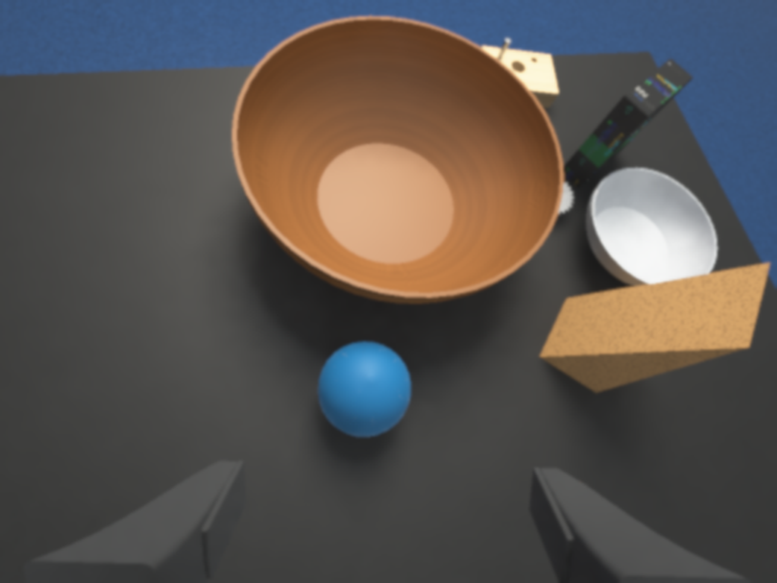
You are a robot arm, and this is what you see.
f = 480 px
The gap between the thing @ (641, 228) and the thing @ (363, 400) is 18.3 centimeters.
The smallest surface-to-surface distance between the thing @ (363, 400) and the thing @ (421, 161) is 2.8 centimeters.
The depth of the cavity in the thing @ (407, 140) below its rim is 7.5 centimeters.
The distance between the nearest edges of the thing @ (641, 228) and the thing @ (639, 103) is 1.2 centimeters.
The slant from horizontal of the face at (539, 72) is 0°.
